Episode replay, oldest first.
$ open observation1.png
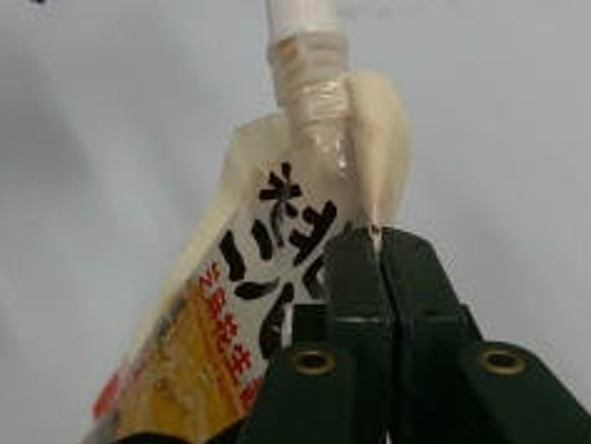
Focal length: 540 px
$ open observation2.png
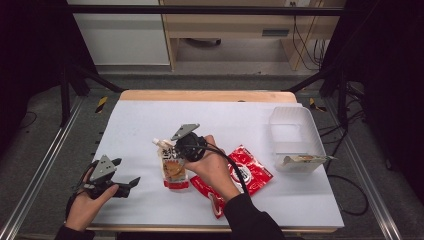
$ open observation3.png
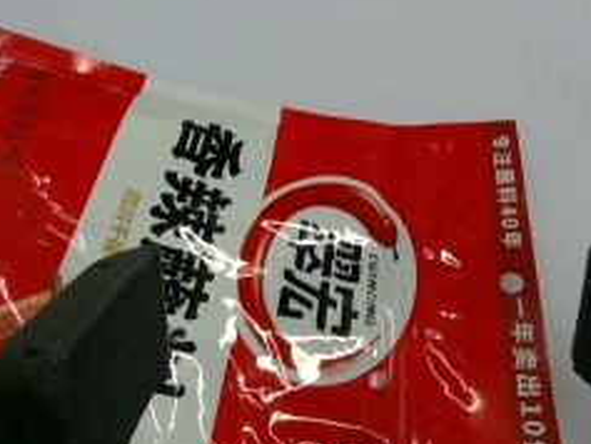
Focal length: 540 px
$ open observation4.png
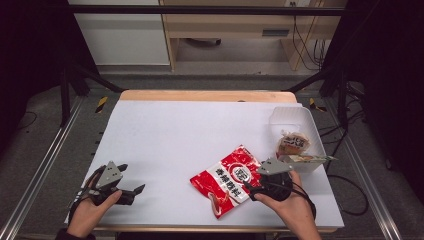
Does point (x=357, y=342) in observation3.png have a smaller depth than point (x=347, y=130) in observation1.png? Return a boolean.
false

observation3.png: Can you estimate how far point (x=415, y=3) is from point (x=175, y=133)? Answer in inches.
about 6.4 inches

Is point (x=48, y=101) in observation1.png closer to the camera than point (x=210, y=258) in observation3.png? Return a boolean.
false

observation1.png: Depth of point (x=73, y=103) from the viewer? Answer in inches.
about 10.9 inches

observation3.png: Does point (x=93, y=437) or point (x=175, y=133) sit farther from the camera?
point (x=175, y=133)

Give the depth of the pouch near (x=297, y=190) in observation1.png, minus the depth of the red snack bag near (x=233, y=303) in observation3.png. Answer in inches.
-2.0 inches

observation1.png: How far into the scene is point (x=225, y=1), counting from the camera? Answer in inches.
about 12.7 inches

